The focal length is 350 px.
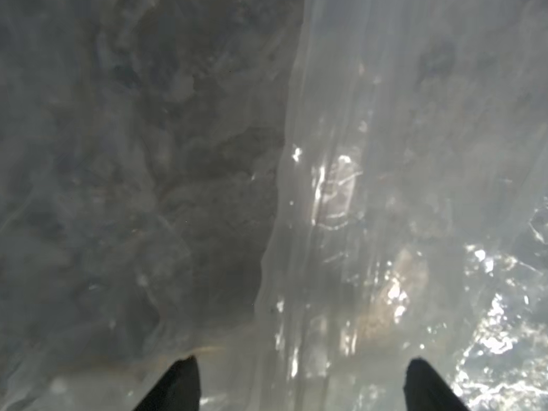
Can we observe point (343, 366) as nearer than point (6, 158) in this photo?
No

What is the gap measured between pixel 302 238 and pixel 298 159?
0.02m

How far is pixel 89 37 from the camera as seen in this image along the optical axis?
0.290ft

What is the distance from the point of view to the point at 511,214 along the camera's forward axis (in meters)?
0.12

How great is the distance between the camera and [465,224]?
0.12 m

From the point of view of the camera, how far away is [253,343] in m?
0.12

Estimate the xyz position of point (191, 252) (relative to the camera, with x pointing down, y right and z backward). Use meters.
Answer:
(0.012, -0.023, -0.106)

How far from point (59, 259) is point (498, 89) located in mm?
136

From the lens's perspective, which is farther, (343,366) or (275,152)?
(343,366)

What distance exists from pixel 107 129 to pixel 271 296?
0.07m

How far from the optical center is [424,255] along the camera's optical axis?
0.12 meters

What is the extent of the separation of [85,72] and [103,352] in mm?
74

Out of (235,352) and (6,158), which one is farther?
(235,352)

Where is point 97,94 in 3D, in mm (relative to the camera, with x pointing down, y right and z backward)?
(-26, -44, -92)

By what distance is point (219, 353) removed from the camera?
0.381 ft

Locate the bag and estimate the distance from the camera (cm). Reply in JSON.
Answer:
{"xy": [405, 157], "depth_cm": 10.7}

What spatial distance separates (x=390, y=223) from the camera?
0.11m

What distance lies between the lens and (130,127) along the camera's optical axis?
95 mm
